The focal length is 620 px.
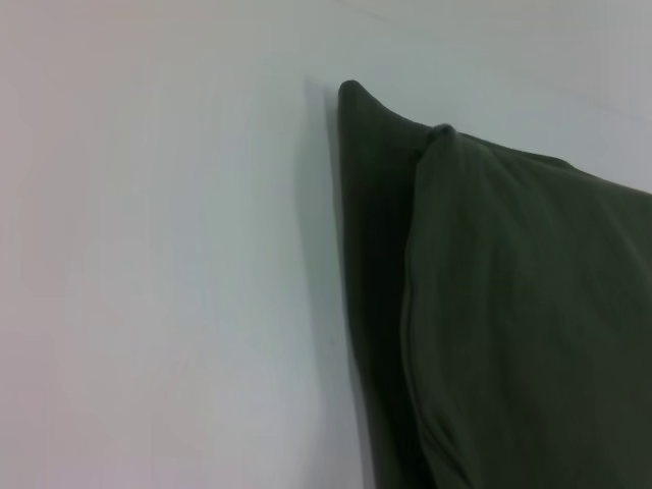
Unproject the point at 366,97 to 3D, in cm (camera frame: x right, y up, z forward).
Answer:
(2.1, 6.6, 27.2)

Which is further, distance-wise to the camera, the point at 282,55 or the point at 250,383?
the point at 282,55

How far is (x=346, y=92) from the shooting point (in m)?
0.271

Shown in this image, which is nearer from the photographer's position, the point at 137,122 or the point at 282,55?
the point at 137,122

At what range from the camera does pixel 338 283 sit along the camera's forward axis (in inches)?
9.22

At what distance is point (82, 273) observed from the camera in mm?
191

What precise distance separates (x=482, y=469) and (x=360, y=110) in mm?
150

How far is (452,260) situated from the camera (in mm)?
246

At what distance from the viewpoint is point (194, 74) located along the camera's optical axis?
0.248 metres

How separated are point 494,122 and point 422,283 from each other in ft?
0.430

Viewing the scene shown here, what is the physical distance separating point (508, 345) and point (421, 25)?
0.612ft

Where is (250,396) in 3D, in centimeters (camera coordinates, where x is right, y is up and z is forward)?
(-2.2, -4.7, 19.8)

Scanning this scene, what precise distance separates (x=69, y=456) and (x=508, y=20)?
0.342m

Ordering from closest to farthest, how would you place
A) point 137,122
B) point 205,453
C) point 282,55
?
1. point 205,453
2. point 137,122
3. point 282,55

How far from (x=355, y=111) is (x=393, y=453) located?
140mm

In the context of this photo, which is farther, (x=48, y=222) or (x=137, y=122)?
(x=137, y=122)

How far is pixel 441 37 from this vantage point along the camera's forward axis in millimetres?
340

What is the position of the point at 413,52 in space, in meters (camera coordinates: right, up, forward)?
(0.048, 0.101, 0.322)

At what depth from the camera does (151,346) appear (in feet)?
0.624

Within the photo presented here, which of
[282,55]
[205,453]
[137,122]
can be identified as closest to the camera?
[205,453]

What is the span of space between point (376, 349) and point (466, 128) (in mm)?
141

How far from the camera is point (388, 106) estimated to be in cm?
29.1

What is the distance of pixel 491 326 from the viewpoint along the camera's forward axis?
23.9cm
